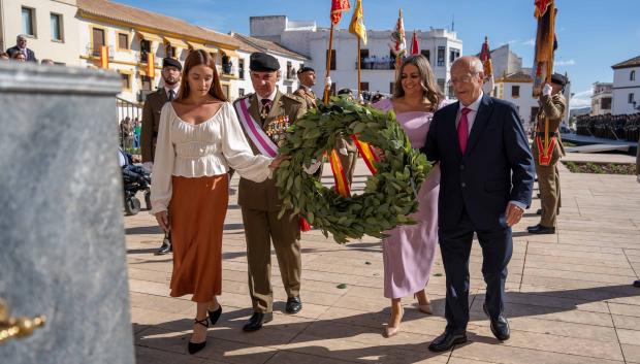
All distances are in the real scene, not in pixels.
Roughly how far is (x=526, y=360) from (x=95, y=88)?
3.21 metres

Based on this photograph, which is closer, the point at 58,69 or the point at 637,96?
the point at 58,69

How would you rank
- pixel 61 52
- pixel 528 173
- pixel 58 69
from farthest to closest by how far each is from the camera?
pixel 61 52
pixel 528 173
pixel 58 69

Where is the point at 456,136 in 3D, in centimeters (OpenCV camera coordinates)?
(89, -29, 360)

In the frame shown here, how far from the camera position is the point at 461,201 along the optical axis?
11.8 feet

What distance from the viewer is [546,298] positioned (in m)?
4.61

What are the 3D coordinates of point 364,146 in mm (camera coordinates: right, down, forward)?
(324, -253, 4000)

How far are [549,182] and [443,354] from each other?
450cm

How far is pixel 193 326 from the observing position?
3.90 meters

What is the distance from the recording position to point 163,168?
368 centimetres

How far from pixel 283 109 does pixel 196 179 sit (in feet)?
2.96

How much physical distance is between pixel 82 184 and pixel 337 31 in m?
59.4

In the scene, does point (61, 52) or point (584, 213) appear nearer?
point (584, 213)

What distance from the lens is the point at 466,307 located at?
12.1 ft

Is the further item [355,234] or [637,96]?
[637,96]

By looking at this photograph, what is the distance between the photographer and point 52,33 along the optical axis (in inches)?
1323

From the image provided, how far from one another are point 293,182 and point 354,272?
2.04 metres

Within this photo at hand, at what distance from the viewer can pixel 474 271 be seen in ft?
17.7

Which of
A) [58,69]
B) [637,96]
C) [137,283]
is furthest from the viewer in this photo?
[637,96]

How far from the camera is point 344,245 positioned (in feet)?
21.4

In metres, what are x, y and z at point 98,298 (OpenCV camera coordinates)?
(-0.42, 0.22, 1.05)

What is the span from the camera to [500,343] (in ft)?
12.1

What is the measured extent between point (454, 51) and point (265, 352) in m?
58.2
